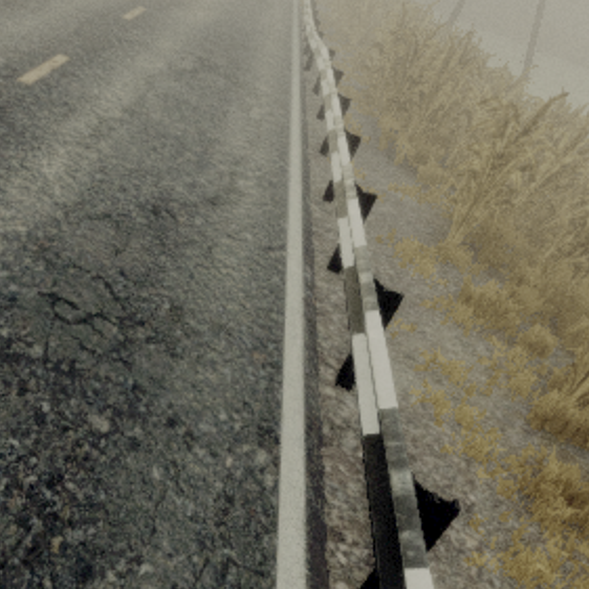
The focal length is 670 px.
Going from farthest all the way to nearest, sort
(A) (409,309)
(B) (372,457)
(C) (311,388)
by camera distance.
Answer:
(A) (409,309)
(C) (311,388)
(B) (372,457)

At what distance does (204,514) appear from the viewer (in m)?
3.57

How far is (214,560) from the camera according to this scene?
11.0 feet

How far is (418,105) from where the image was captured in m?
12.2

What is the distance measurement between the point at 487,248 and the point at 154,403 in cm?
601

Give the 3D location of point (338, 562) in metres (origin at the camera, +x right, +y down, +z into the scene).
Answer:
(0.22, 1.52, 3.90)

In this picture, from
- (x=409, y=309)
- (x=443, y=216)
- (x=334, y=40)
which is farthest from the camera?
(x=334, y=40)

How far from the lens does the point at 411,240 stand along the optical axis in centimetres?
897

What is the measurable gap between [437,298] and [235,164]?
2891mm

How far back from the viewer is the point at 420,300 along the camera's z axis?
7.48 metres

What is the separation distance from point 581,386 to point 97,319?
4.34m

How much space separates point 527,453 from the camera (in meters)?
5.49

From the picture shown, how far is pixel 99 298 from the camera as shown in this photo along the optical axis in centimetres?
474

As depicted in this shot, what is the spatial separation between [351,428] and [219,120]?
5.90 m

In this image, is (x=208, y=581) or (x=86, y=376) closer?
(x=208, y=581)

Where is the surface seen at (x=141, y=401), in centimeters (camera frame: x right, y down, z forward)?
(-96, 67, 405)

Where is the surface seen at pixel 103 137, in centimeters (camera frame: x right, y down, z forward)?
(-217, -178, 733)

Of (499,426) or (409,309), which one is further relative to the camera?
(409,309)

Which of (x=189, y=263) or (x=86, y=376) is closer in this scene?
(x=86, y=376)

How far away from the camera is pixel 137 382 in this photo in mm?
4177

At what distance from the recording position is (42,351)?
4.00 metres

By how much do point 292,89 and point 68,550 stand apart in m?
11.5
